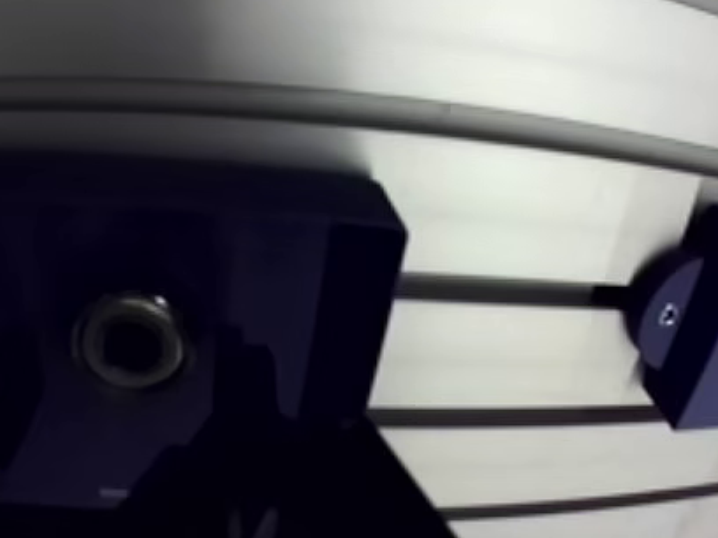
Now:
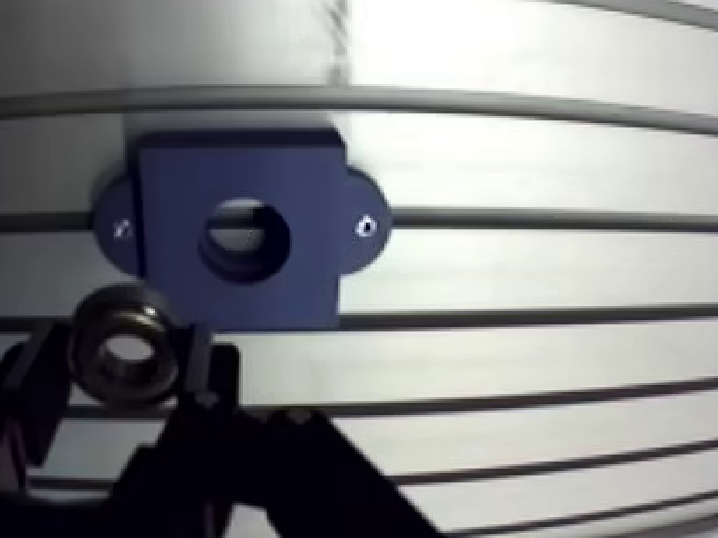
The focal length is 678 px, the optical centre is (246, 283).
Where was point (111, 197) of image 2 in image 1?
[676, 277]
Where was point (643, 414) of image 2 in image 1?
out of view
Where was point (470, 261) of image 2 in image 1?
out of view
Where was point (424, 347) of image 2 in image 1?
out of view
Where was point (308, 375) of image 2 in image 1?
[716, 459]
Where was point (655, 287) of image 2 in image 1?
out of view
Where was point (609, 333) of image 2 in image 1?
out of view
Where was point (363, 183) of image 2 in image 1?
out of view
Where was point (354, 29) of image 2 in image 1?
out of view
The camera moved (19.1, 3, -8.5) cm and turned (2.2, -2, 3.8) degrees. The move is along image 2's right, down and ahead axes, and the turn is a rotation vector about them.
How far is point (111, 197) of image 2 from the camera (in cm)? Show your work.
Match in image 1: (676, 277)
Lens distortion: too large to triangulate
Estimated depth ~ 26.0 cm
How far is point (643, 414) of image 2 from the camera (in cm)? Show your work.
Match in image 1: out of view, so can't triangulate
Estimated depth ~ 33.0 cm
